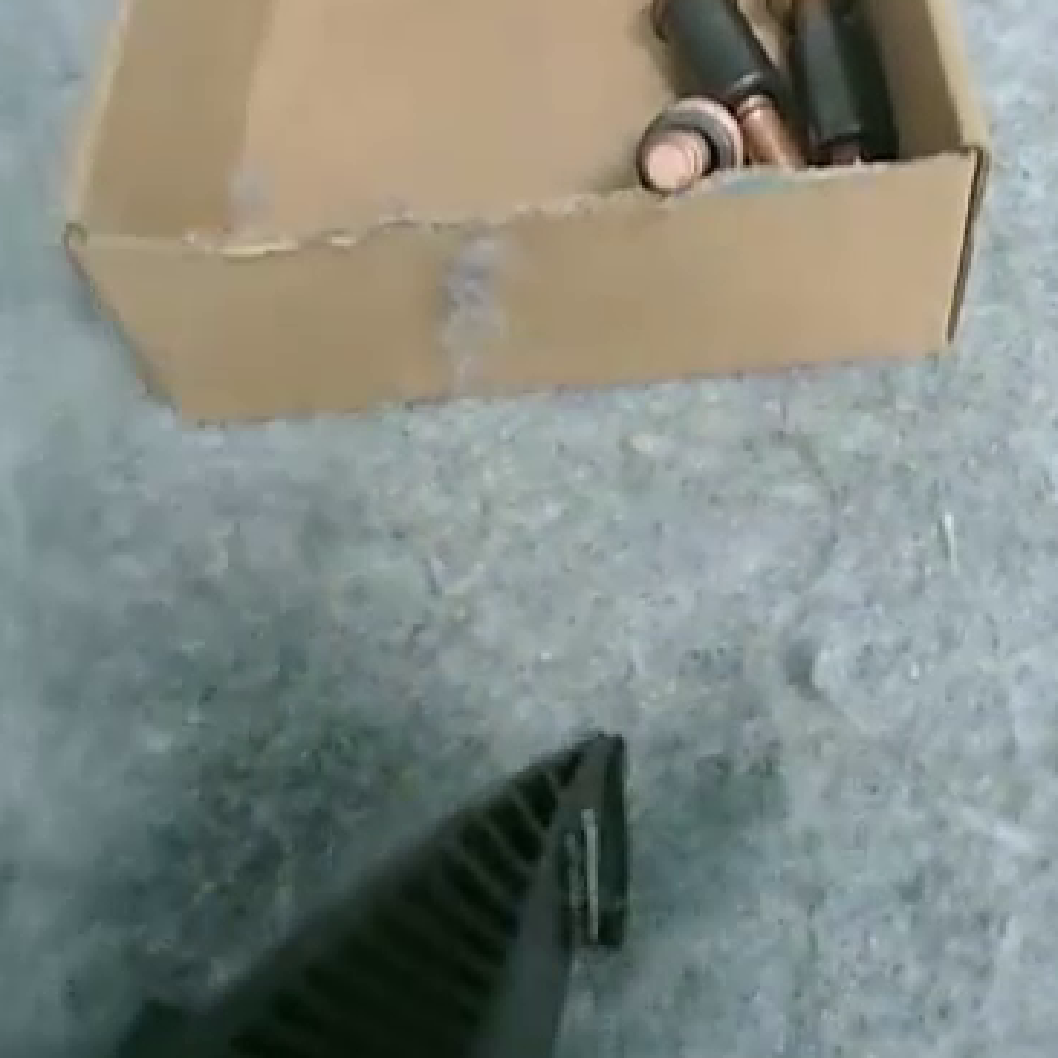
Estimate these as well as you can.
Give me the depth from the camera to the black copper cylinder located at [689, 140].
The range from the camera to the black copper cylinder located at [689, 140] is 8.3 inches.
